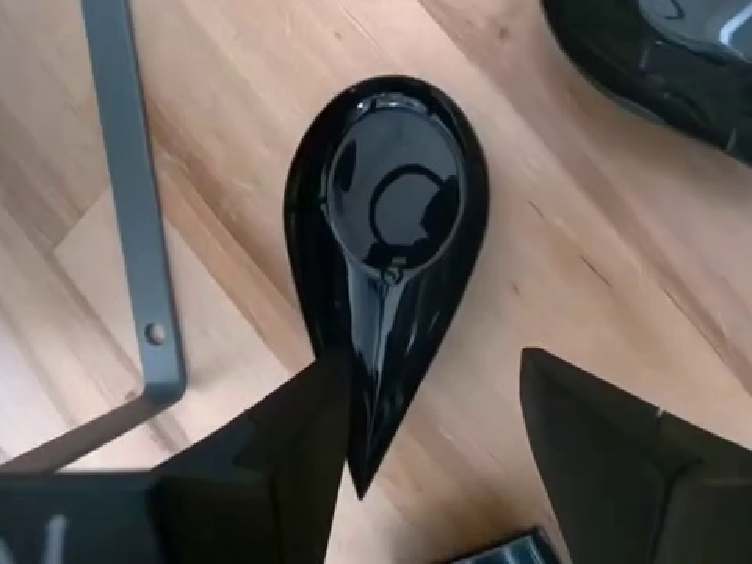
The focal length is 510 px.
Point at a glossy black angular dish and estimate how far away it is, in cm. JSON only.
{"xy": [386, 195], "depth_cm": 11.6}
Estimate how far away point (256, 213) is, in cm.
14.5
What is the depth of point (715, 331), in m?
0.117
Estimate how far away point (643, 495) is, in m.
0.063
